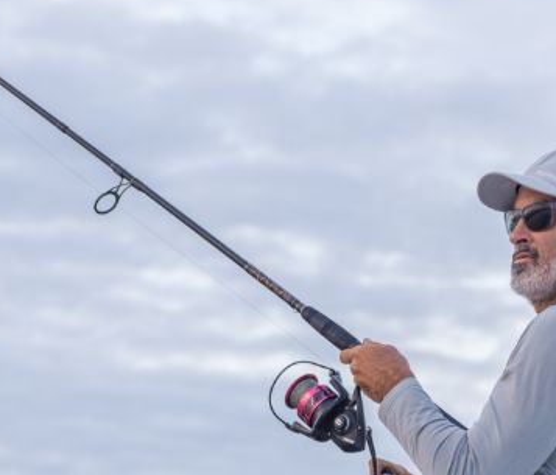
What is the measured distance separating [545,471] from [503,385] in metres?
0.17

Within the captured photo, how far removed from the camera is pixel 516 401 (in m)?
2.82

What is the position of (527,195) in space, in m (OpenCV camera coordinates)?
(0.48, -0.08, 3.18)

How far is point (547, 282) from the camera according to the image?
313 cm

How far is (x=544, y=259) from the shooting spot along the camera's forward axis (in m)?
3.14

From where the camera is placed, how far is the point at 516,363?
2.87 metres

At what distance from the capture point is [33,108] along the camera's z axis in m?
4.99

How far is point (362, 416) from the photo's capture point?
132 inches

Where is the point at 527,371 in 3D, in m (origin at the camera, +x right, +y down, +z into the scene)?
(0.43, 0.23, 2.83)

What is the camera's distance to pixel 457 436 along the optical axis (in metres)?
2.84

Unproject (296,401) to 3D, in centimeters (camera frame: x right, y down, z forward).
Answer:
(4, 35, 353)

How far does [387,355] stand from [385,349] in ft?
0.06

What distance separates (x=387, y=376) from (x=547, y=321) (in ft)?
1.15

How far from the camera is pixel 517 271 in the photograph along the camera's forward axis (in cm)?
318

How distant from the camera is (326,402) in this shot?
341 cm
